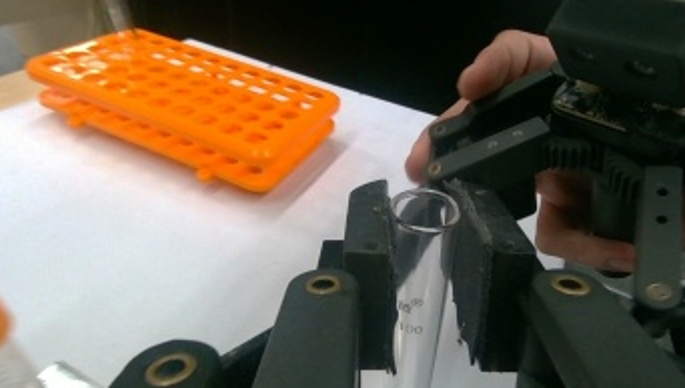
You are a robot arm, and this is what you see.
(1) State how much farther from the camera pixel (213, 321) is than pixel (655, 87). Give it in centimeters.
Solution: Roughly 12.4 cm
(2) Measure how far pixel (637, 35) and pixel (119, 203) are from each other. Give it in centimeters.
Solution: Roughly 33.2 cm
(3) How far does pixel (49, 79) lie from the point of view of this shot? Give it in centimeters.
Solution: Roughly 37.7 cm
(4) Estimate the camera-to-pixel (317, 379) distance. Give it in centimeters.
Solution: Roughly 5.5 cm
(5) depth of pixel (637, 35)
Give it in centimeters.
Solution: Roughly 12.8 cm
